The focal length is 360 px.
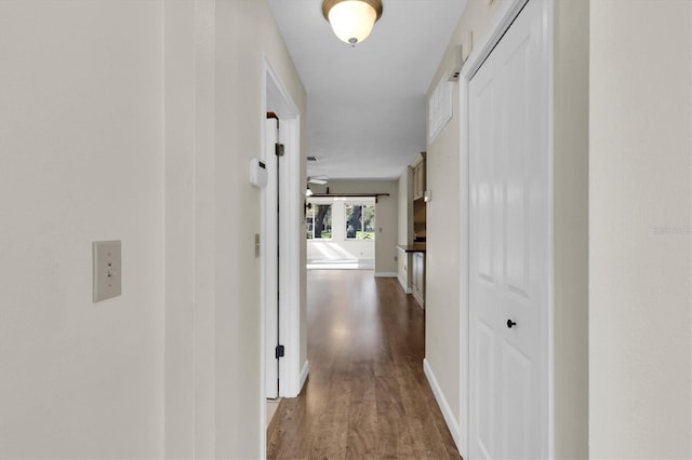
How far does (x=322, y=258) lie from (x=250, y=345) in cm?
1074

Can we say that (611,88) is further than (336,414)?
No

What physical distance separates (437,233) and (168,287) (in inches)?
80.5

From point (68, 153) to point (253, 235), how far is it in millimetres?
1016

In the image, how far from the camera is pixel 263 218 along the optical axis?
1813 millimetres

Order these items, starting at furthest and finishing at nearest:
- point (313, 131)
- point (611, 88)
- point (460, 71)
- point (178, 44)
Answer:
1. point (313, 131)
2. point (460, 71)
3. point (178, 44)
4. point (611, 88)

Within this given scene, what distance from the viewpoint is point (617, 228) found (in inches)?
22.9

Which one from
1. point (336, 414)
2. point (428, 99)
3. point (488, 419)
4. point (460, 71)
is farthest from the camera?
point (428, 99)

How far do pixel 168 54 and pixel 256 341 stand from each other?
49.3 inches

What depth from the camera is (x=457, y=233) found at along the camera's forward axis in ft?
6.76

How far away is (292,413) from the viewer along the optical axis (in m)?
2.39

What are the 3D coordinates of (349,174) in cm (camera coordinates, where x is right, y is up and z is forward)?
(9, 128, 820)

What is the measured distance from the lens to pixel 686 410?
46 centimetres

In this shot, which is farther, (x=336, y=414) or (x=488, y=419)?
(x=336, y=414)

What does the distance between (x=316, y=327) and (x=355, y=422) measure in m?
2.25

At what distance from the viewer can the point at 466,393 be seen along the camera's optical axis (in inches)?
74.6

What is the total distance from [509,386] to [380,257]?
25.2ft

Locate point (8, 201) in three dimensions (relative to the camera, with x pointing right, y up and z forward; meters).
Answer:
(-0.52, 0.04, 0.55)

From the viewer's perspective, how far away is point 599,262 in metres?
0.63

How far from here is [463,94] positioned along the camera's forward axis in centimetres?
191

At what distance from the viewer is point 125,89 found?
81 cm

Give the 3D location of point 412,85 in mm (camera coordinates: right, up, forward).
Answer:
(545, 1184, 2918)

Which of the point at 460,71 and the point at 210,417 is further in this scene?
the point at 460,71
